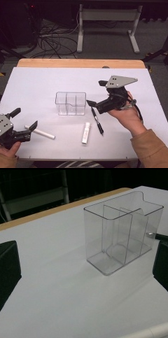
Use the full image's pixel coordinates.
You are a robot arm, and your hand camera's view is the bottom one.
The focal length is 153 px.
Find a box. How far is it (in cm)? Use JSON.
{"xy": [122, 236], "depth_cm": 22.6}
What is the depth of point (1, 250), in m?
0.081
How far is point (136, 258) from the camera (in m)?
0.286
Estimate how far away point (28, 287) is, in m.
0.251
